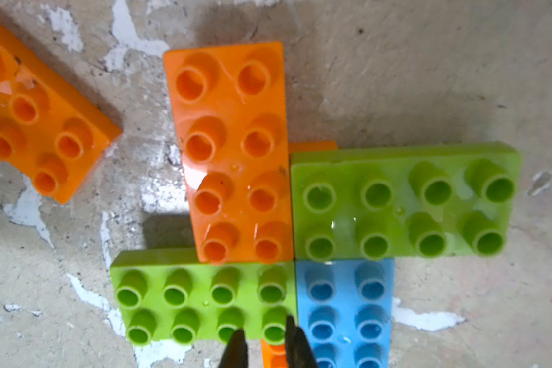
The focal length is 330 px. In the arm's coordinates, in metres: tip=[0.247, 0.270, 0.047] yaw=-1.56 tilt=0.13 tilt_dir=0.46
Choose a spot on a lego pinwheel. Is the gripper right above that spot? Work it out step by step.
Lego pinwheel: pixel (346, 325)
Spot straight below the gripper: (269, 303)
Offset right in the picture ≈ 0.027 m
Offset up in the picture ≈ -0.010 m
Picture right, in the arm's axes = (cos(yaw), sin(yaw)) = (cos(-1.56), sin(-1.56)) = (0.011, -1.000)
Picture up, in the arm's axes = (-sin(yaw), cos(yaw)) = (1.000, 0.011)
Move = offset right · picture right + offset up · picture up = 0.027 · (0.011, -1.000) + (-0.010) · (1.000, 0.011) = (-0.010, -0.027) m
Goal = tip + move = (0.247, 0.270) + (-0.010, -0.027) = (0.237, 0.243) m
Length of the move = √((-0.010)² + (-0.027)²) = 0.029 m
Lined up (within 0.02 m)? 0.029 ≥ 0.02, so no
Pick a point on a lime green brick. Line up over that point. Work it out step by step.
Lime green brick: pixel (202, 299)
Spot straight below the gripper: (269, 303)
Offset right in the picture ≈ -0.023 m
Offset up in the picture ≈ -0.003 m
Picture right, in the arm's axes = (cos(yaw), sin(yaw)) = (cos(-1.56), sin(-1.56)) = (0.011, -1.000)
Picture up, in the arm's axes = (-sin(yaw), cos(yaw)) = (1.000, 0.011)
Move = offset right · picture right + offset up · picture up = -0.023 · (0.011, -1.000) + (-0.003) · (1.000, 0.011) = (-0.003, 0.023) m
Goal = tip + move = (0.247, 0.270) + (-0.003, 0.023) = (0.244, 0.293) m
Length of the move = √((-0.003)² + 0.023²) = 0.023 m
Lined up before moving (within 0.02 m)? 0.023 ≥ 0.02, so no
